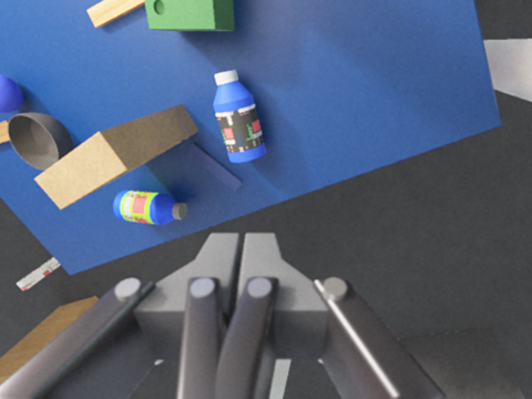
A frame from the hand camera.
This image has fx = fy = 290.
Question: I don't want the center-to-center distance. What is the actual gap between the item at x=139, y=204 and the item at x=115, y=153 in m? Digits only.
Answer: 0.048

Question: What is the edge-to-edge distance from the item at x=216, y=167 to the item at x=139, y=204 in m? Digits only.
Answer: 0.082

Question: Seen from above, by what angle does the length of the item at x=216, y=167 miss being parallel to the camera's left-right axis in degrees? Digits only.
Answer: 36

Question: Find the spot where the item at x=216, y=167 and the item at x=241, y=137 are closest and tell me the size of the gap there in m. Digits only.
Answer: 0.039

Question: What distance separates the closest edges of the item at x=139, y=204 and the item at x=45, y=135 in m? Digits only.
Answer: 0.121

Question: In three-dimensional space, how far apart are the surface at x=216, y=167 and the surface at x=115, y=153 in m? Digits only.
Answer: 0.188

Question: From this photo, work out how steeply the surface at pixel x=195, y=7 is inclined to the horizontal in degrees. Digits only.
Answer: 0

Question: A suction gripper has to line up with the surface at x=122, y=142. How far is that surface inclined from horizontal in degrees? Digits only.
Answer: 90

